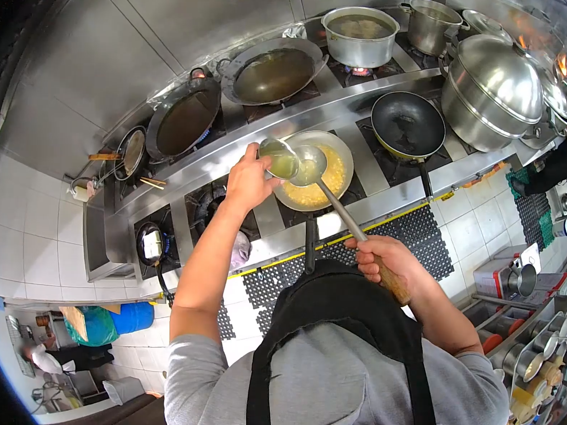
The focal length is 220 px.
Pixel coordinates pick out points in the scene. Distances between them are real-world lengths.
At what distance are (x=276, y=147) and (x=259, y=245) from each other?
377 mm

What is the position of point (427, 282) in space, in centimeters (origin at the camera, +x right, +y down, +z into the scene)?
(26.0, 13.0, 32.7)

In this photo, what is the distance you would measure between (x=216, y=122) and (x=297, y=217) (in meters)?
0.515

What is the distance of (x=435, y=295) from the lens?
0.317 meters

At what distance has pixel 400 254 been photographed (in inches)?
13.41

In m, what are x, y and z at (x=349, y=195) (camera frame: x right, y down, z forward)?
(0.228, -0.058, 0.744)

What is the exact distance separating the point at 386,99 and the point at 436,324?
0.775 m

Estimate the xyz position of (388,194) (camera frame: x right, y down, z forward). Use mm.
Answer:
(394, -67, 762)

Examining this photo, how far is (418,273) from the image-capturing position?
0.332 meters

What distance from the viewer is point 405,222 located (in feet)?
4.637

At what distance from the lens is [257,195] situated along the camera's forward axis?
46.6 cm

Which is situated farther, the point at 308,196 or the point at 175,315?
the point at 308,196

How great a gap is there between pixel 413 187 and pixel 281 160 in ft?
1.678

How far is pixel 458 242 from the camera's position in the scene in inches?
50.36

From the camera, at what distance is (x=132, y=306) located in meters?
1.525

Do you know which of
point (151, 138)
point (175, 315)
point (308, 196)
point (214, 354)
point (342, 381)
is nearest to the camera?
point (342, 381)

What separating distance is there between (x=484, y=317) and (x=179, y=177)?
2148 mm

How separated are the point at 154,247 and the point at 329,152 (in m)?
0.867

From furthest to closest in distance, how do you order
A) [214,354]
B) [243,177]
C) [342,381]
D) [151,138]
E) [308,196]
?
1. [151,138]
2. [308,196]
3. [243,177]
4. [214,354]
5. [342,381]

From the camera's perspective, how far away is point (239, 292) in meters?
1.609

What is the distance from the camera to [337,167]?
2.381 ft

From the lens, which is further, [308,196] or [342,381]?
[308,196]
